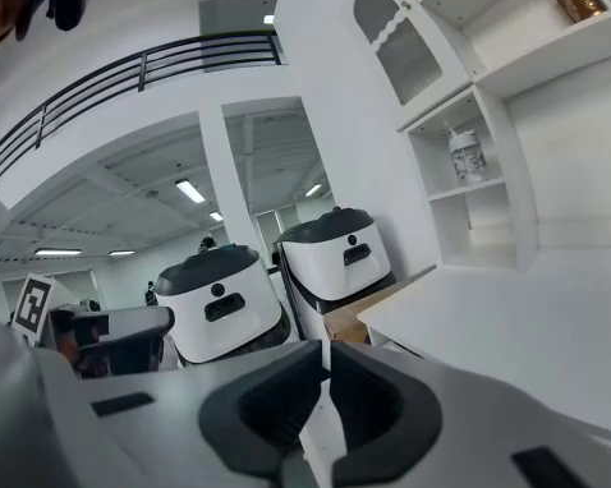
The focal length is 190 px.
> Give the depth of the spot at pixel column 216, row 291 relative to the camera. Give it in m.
0.749 m
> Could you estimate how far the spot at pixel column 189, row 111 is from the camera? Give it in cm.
142.7 cm
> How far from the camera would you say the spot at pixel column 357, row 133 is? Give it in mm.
1129 mm
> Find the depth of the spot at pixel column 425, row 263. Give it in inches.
37.2 in
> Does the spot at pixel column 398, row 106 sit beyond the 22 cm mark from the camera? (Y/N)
Y
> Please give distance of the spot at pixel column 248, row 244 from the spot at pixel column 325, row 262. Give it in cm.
84.3 cm
